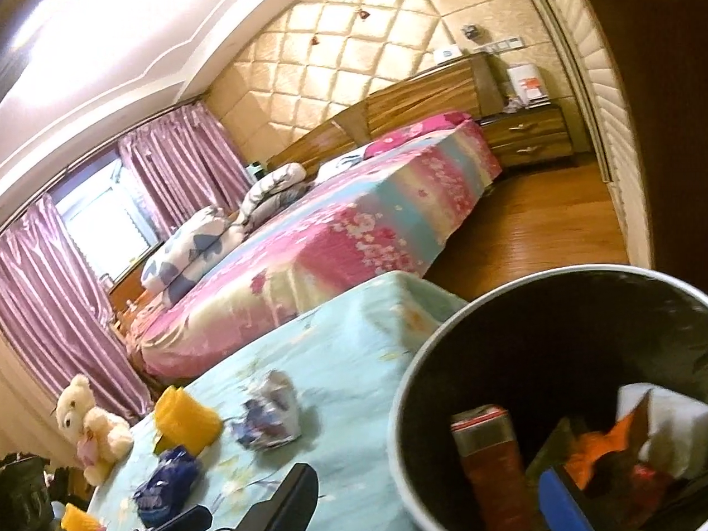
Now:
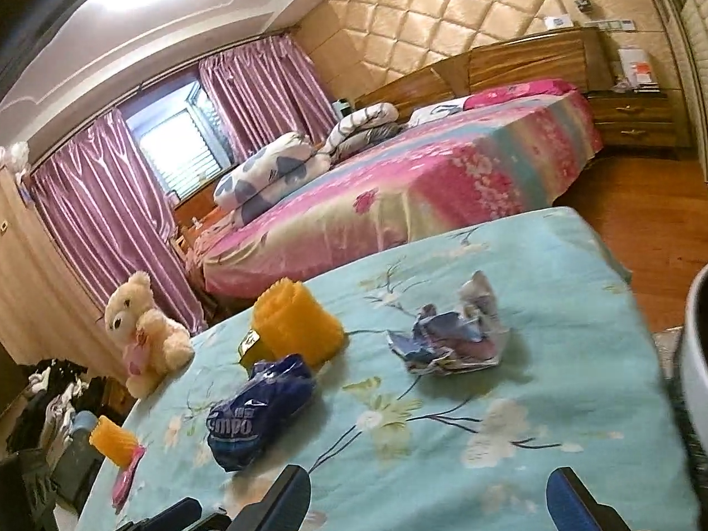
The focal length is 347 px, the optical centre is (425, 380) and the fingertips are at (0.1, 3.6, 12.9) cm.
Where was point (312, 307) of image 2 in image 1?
[191, 407]
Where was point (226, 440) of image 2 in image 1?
[148, 512]
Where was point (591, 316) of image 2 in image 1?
[363, 387]
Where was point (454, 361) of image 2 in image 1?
[263, 441]
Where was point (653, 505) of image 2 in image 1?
out of view
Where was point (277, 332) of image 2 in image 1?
[170, 429]
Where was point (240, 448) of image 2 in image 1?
[158, 517]
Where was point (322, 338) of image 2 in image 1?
[202, 429]
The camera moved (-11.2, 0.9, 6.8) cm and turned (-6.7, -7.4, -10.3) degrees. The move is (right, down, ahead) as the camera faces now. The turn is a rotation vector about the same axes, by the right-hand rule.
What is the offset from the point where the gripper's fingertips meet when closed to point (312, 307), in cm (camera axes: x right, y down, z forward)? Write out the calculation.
In image 1: (191, 407)
Lens distortion: too large to triangulate
Estimated depth ≈ 26.4 cm
Right of the camera ≈ -9.1 cm
Down from the camera ≈ -5.9 cm
Offset = (right, down, depth) - fingertips = (-9.1, -5.9, 26.4) - (0.1, 3.6, 12.9) = (-9.2, -9.5, 13.5) cm
If I closed now, would that point be between the fingertips? no
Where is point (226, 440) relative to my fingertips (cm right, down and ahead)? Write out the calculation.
In image 1: (148, 512)
Lens distortion: too large to triangulate
Estimated depth ≈ 21.4 cm
Right of the camera ≈ -14.2 cm
Down from the camera ≈ 4.2 cm
Offset = (right, down, depth) - fingertips = (-14.2, 4.2, 21.4) - (0.1, 3.6, 12.9) = (-14.3, 0.6, 8.5) cm
If I closed now, would that point be between the fingertips? no
